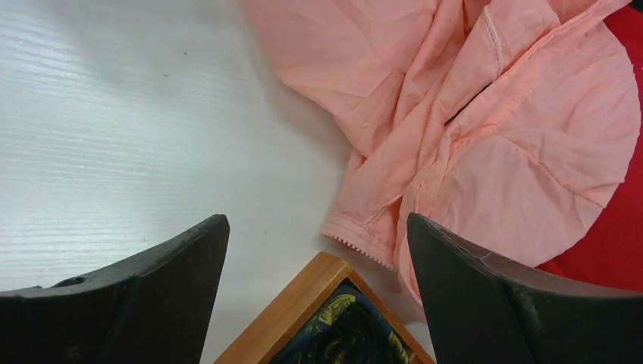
Which of the paler pink garment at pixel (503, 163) and the fabric at pixel (601, 261) has the smaller distance to the fingertips?
A. the paler pink garment
B. the fabric
-> A. the paler pink garment
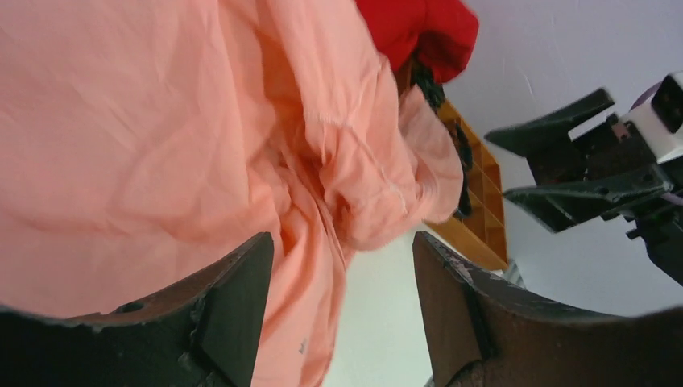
Which of the fabric at pixel (428, 28) and the paler pink garment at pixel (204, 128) has the smaller distance to the fingertips?
A. the fabric
B. the paler pink garment
-> B. the paler pink garment
